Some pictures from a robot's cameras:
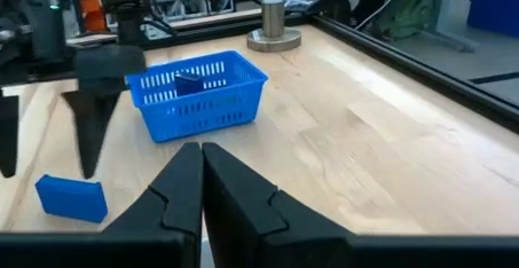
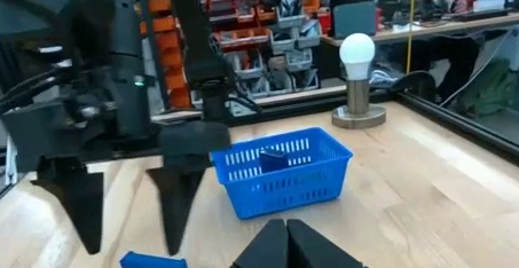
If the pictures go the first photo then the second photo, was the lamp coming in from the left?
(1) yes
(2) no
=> 1
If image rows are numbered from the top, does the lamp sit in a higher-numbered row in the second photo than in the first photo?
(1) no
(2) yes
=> 2
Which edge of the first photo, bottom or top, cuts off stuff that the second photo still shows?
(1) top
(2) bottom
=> 1
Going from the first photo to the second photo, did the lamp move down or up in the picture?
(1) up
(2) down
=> 2
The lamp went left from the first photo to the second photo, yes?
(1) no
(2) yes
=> 1
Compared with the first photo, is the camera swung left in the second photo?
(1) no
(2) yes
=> 2
